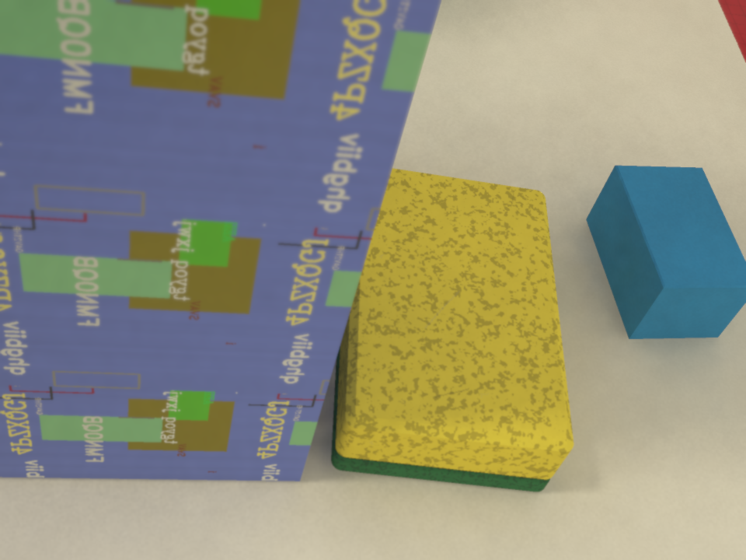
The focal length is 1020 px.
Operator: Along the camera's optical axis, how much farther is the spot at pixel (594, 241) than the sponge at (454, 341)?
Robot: About 2.5 in.
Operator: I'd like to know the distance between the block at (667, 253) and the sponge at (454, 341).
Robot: About 2.9 in, straight-line.
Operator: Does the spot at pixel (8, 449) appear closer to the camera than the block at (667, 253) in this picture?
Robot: yes
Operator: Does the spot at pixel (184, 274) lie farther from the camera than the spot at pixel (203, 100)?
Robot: yes
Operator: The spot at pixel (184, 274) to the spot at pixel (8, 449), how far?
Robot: 2.9 in or so.
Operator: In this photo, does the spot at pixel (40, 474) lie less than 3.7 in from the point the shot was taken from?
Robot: no
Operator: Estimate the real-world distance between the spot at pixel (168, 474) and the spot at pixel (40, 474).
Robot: Estimated: 1.1 in.
